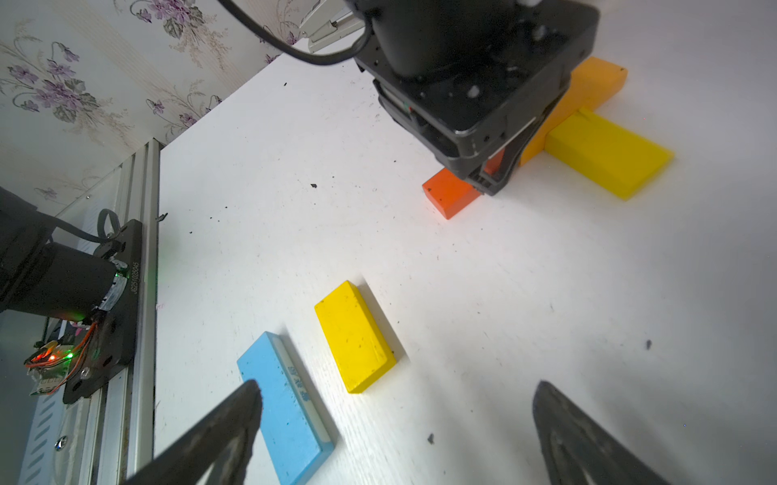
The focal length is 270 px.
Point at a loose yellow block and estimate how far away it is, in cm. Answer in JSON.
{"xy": [355, 336], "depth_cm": 16.9}
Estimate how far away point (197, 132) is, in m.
0.43
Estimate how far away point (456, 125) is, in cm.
10.2
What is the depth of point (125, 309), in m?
0.27
